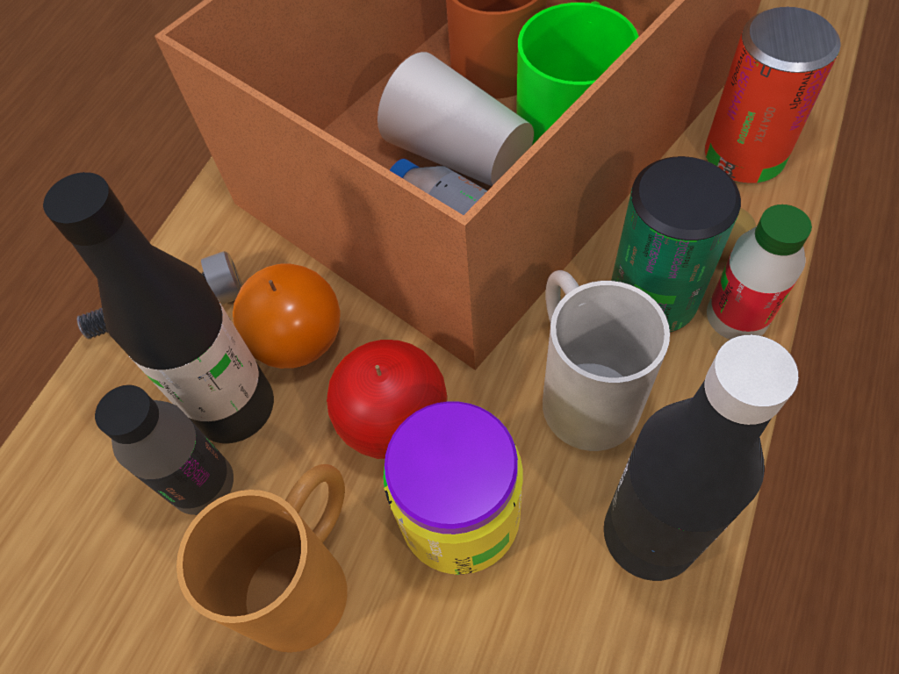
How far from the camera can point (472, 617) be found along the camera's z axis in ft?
1.524

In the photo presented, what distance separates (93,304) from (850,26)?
1431 millimetres

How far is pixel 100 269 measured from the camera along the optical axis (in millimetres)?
370

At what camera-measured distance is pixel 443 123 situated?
57.9 cm

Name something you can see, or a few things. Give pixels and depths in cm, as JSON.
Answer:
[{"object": "jar", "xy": [455, 486], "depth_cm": 40.0}]

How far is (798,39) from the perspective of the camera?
0.522 m

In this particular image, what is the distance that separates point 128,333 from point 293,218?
0.195m

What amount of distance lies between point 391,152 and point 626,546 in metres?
0.386

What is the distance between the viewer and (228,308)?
588mm

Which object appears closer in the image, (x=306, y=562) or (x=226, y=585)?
(x=306, y=562)

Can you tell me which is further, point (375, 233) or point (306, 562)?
point (375, 233)

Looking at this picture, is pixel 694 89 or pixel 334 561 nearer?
pixel 334 561

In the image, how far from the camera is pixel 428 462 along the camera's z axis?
0.407 metres

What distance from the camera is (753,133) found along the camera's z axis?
567 mm

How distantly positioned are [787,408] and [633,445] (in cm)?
98.2

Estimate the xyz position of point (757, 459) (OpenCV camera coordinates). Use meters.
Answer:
(0.136, 0.054, 0.334)

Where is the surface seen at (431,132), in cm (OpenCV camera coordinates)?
(-1.4, -15.9, 58.6)

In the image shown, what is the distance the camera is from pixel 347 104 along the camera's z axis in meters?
0.679
